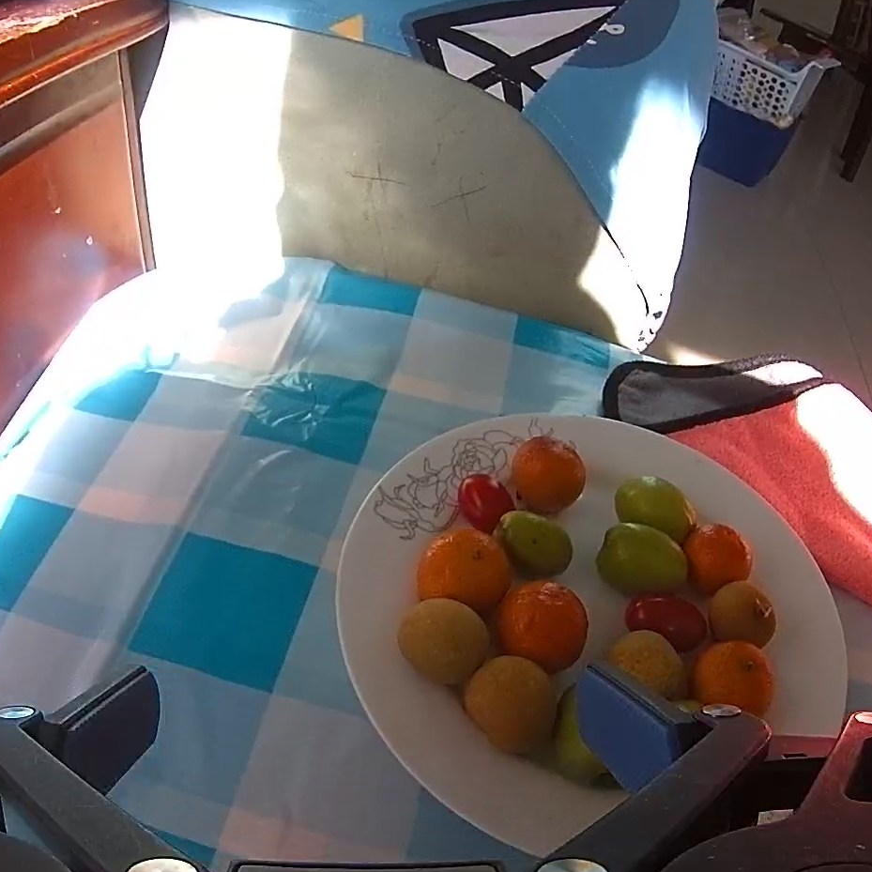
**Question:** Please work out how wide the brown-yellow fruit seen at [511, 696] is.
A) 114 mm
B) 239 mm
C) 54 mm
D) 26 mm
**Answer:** D)

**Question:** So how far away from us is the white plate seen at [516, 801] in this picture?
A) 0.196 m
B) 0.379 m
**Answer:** A)

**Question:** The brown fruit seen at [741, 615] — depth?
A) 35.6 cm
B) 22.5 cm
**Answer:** B)

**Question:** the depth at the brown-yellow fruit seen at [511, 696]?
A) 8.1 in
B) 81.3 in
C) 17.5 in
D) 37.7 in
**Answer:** A)

